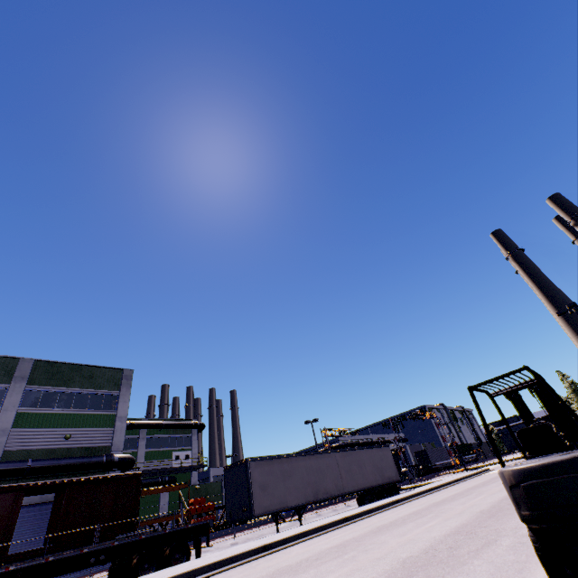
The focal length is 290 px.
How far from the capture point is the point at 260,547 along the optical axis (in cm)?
1055

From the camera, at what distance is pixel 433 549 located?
598 cm

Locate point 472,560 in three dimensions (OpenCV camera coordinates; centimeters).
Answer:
(305, 450, 480)

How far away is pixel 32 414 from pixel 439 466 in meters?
61.7

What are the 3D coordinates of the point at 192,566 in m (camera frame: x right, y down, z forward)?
(-3.16, 9.12, 9.49)

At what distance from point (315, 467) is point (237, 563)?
1092 cm

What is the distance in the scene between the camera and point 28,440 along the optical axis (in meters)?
22.0

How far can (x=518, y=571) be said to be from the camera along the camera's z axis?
3951 millimetres

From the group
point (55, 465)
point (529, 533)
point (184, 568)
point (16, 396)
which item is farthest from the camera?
point (16, 396)

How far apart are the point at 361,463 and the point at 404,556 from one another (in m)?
18.7

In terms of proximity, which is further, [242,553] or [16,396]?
[16,396]

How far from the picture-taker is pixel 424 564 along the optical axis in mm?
5207

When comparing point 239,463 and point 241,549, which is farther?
point 239,463

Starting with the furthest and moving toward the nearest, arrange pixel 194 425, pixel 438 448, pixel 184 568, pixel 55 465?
pixel 438 448 > pixel 194 425 > pixel 55 465 > pixel 184 568

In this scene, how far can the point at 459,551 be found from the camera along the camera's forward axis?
5453 millimetres

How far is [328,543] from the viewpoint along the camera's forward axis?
31.9ft

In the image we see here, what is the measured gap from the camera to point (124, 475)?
67.6 ft

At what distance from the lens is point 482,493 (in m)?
13.0

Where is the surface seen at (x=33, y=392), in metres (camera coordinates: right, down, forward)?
(-21.06, 8.54, 23.86)

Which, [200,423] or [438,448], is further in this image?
[438,448]

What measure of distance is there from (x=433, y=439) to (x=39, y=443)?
85.9m

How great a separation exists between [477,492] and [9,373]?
33156 mm

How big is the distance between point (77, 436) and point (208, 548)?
14.7 meters
